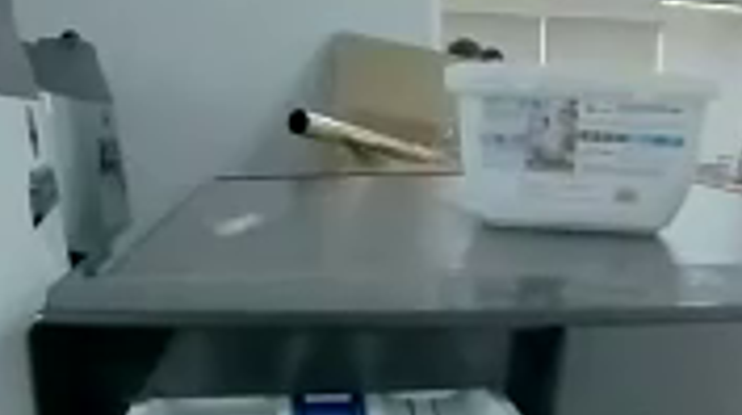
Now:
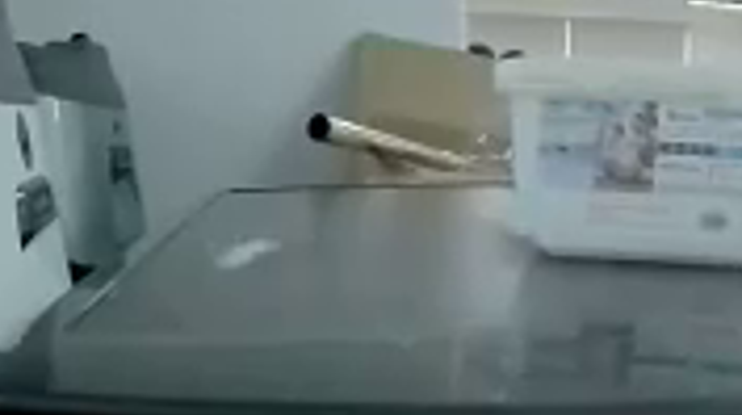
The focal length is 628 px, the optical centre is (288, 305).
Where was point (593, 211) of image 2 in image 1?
[525, 189]
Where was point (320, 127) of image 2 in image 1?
[300, 122]
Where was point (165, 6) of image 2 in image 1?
[150, 5]
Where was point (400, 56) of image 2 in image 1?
[374, 54]
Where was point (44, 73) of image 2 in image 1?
[41, 69]
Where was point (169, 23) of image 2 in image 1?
[154, 21]
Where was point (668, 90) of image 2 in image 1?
[587, 89]
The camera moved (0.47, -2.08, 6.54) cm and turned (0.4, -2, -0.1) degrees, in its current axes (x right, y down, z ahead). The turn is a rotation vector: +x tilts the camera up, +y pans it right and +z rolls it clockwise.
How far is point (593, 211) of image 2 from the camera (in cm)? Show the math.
Same point in image 1: (525, 189)
Lens distortion: too large to triangulate
Depth ~ 29.6 cm
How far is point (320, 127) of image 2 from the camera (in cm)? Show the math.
Same point in image 1: (300, 122)
Lens distortion: small
Corrected for the turn = (300, 122) rotated by (-0.4, 2, 0.1) degrees = (322, 127)
Disparity in x = 322 - 320 = 2 px, too small to triangulate
Depth ~ 76.3 cm
